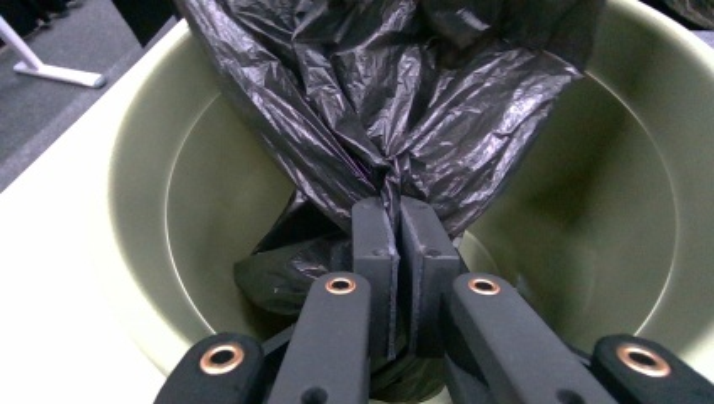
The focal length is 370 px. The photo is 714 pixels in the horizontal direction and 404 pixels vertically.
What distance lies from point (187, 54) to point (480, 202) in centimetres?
14.2

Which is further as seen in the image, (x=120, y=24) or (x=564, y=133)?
(x=120, y=24)

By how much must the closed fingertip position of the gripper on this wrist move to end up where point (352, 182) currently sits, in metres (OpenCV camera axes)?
(-0.011, -0.014, 0.009)

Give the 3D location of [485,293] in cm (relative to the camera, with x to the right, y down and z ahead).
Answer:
(2.5, 1.8, 7.0)

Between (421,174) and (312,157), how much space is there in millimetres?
37

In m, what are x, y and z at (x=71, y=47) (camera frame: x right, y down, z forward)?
(-1.413, -0.764, 1.794)

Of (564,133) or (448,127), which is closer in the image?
(448,127)

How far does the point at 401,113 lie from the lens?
134mm

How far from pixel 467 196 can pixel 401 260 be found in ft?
0.123

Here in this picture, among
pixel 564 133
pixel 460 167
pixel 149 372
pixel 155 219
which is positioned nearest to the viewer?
pixel 460 167

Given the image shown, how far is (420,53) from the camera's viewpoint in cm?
15.1

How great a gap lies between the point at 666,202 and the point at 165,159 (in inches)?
7.87

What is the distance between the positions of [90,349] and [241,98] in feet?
0.903

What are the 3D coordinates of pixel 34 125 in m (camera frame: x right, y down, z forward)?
(-1.317, -0.314, 1.481)

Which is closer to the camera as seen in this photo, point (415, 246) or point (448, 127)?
point (415, 246)

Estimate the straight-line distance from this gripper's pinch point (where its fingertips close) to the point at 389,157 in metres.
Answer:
0.024

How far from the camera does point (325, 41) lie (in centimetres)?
15.3

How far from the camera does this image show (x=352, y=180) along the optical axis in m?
0.123

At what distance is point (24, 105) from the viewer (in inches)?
61.58

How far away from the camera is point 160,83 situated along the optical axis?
0.154 meters

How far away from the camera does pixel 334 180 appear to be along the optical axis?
0.123 m

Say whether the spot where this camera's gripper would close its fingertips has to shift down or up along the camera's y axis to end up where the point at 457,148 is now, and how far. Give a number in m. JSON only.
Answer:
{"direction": "up", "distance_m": 0.026}

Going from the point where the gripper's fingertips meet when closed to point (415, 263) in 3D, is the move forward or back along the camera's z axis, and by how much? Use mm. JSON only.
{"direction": "back", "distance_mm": 31}

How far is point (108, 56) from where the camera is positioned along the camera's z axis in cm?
172.5

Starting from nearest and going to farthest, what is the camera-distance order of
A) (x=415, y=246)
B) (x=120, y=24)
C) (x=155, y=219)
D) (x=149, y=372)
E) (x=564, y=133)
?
1. (x=415, y=246)
2. (x=155, y=219)
3. (x=564, y=133)
4. (x=149, y=372)
5. (x=120, y=24)

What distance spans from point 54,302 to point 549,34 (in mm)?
406

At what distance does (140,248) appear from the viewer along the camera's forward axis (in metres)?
0.123
